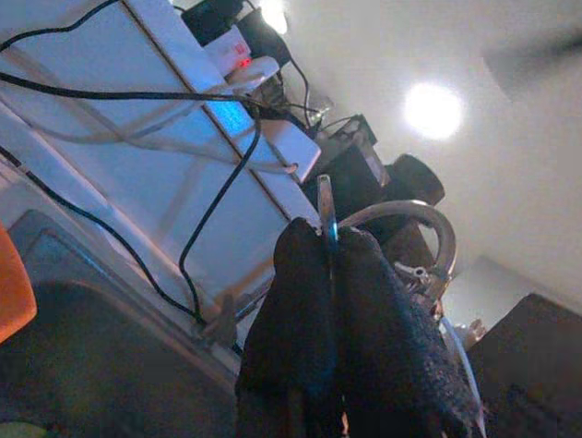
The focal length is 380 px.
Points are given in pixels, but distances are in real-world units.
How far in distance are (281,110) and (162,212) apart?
208 millimetres

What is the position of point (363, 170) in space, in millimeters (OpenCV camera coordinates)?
(133, -88, 674)

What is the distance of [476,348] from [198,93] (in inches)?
22.66

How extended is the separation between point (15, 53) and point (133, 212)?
0.653 feet

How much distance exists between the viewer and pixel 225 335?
470 millimetres

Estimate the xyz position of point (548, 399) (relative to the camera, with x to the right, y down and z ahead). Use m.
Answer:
(0.351, 0.246, 0.493)

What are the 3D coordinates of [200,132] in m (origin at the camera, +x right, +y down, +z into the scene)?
(-0.113, -0.107, 0.461)

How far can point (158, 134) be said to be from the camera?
444 mm

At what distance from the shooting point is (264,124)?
49.0 centimetres

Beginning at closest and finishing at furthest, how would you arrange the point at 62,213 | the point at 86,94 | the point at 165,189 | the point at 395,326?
the point at 395,326, the point at 86,94, the point at 62,213, the point at 165,189

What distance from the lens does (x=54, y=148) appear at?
413 mm

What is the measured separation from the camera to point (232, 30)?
0.480 m

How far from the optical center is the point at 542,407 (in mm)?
491

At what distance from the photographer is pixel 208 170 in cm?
48.2

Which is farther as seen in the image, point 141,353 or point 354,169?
point 354,169

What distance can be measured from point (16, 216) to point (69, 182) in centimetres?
9.5

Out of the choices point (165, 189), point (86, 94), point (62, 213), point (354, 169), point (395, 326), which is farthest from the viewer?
point (354, 169)

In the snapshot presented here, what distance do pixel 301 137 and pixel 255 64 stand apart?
4.25 inches

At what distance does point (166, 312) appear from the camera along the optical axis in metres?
0.469

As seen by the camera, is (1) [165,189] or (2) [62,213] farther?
(1) [165,189]

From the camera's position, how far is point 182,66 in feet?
1.337

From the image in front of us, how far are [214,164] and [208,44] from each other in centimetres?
15.2

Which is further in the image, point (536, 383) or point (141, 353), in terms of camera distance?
point (536, 383)
